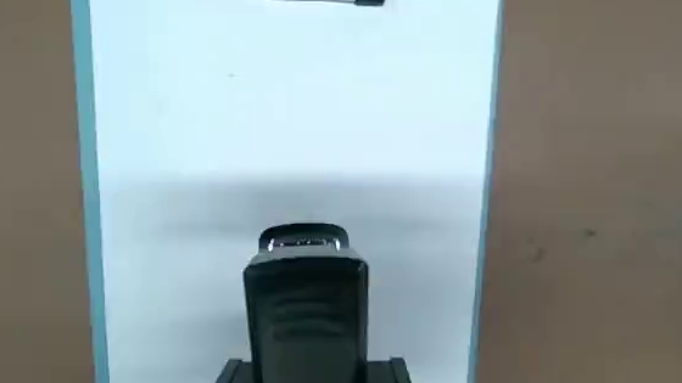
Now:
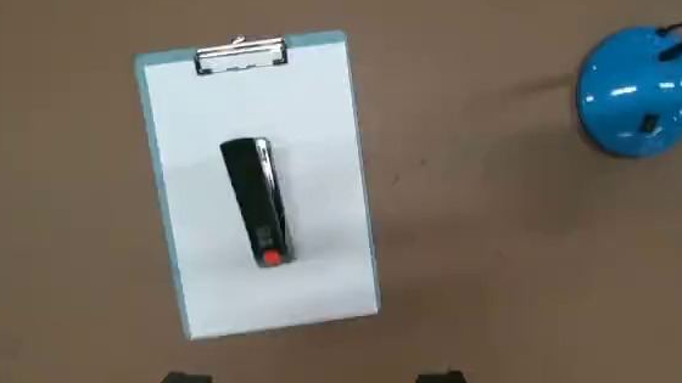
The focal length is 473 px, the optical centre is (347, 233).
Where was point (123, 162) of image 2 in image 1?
[18, 146]
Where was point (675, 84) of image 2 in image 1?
out of view
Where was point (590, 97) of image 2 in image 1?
out of view
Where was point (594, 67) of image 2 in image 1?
out of view
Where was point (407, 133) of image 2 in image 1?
[575, 177]
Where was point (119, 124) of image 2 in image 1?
[19, 67]
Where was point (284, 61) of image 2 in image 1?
out of view
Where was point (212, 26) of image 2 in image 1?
out of view
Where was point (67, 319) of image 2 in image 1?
out of view
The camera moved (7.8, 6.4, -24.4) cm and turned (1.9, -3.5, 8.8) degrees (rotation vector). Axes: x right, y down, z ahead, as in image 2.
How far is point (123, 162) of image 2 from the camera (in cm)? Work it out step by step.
Same point in image 1: (18, 146)
Lens distortion: small
Corrected for the turn = (18, 146) rotated by (-1.9, 3.5, -8.8) degrees = (52, 212)
Parallax in x = 52 - 123 = -71 px
Pixels from centre = 52 - 347 = -295 px
Depth = (focal length · move right - pixels from centre · move ahead) / parallax = (473 · 7.8 - (-295) · (-24.4)) / (-71) = (3689.4 - 7198) / (-71) = -3508.6 / (-71) = 49.4 cm
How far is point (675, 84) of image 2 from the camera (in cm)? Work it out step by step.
Same point in image 1: out of view, so can't triangulate
Depth by eye ≈ 49.4 cm
